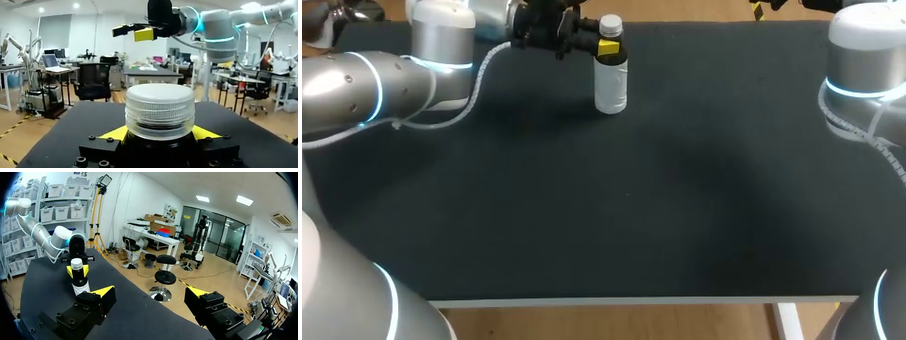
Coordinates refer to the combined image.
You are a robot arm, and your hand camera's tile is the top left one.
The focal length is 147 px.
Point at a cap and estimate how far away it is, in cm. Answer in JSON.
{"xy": [159, 111], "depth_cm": 8.0}
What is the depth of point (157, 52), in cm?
419.1
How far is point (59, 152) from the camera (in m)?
0.230
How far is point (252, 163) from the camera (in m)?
0.225
